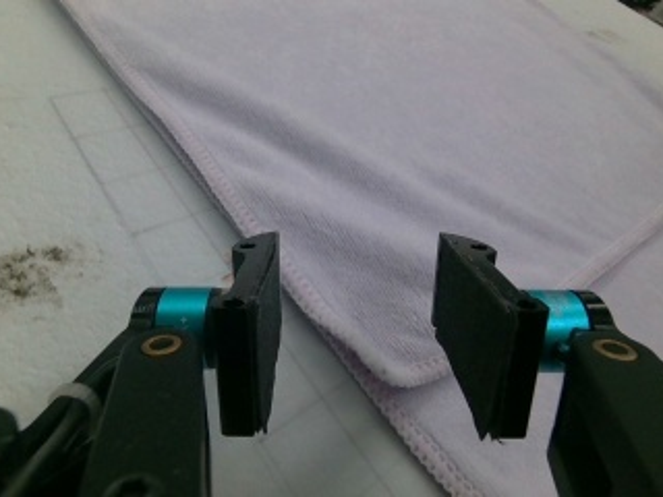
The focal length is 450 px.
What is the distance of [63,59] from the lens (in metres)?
0.176

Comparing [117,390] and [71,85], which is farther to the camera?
[71,85]

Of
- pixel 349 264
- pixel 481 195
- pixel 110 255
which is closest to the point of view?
pixel 110 255

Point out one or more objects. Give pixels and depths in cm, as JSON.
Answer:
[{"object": "mat", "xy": [27, 272], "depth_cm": 11.7}]

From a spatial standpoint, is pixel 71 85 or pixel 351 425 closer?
pixel 351 425

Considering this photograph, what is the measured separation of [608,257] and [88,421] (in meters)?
0.204

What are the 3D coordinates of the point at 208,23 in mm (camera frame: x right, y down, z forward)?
(-63, -114, 224)

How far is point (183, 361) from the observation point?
0.211 ft

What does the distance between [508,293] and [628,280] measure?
14.8 centimetres

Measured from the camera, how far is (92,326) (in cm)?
11.4

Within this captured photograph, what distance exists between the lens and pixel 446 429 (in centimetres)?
12.4

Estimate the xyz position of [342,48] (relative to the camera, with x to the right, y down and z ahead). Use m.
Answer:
(0.006, -0.108, 0.242)

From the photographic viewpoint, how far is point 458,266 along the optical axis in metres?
0.092

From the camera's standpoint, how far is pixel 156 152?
0.159 m

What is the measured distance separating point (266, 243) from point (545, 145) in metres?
0.202

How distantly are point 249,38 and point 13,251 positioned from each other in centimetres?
15.8

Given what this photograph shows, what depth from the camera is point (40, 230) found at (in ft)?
0.413

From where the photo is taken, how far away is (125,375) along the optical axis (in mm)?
61
